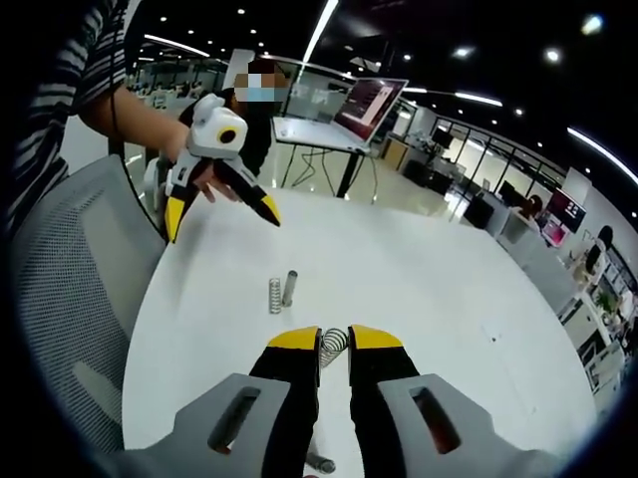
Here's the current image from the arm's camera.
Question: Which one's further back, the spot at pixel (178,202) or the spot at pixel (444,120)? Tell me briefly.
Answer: The spot at pixel (444,120) is deeper.

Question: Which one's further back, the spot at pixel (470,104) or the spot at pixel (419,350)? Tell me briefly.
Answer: The spot at pixel (470,104) is deeper.

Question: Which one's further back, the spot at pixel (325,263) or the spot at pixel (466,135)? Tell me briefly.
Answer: The spot at pixel (466,135) is deeper.

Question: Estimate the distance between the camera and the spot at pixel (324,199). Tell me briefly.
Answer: Close to 22.4 inches.

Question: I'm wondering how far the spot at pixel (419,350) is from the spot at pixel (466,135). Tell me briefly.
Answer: Close to 236.0 inches.

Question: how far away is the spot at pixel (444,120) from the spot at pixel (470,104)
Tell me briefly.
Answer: Around 45.5 inches, point to point.

